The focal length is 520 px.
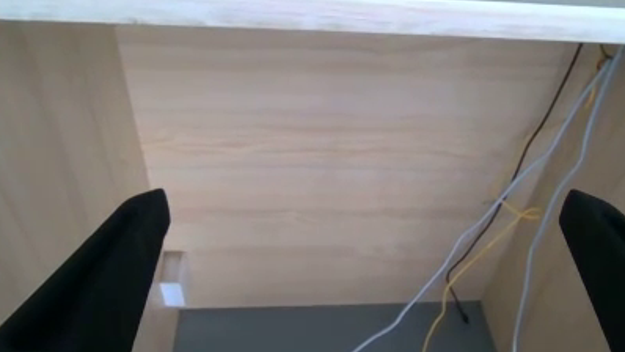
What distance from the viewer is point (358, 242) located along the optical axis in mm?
1066

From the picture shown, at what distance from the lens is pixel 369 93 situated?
0.84 meters

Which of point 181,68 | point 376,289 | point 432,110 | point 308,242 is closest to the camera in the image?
point 181,68

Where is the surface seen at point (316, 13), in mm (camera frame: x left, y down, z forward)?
(-2, -67, 227)

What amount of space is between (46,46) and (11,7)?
0.34 meters

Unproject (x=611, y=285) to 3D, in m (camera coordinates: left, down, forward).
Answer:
(-0.063, 0.023, 0.106)

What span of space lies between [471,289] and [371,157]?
0.47 meters

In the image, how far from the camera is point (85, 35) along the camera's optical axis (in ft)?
2.07

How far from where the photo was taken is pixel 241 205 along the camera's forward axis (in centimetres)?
96.9

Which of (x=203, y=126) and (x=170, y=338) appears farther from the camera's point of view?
(x=170, y=338)

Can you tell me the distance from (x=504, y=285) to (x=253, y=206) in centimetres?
56.3

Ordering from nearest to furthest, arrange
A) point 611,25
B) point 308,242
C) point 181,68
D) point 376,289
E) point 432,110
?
point 611,25
point 181,68
point 432,110
point 308,242
point 376,289

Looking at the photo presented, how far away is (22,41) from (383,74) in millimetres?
502

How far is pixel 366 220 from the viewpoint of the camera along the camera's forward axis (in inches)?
40.37

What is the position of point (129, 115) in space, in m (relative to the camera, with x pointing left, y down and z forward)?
(0.271, -0.087, 0.802)

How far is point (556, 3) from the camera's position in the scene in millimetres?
233

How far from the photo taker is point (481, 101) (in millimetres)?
865

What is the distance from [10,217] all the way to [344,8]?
33.9 centimetres

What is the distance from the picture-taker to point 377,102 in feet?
2.80

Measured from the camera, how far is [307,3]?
225mm

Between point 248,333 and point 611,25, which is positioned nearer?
point 611,25

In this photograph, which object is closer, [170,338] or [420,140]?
[420,140]

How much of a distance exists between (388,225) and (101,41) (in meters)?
0.60
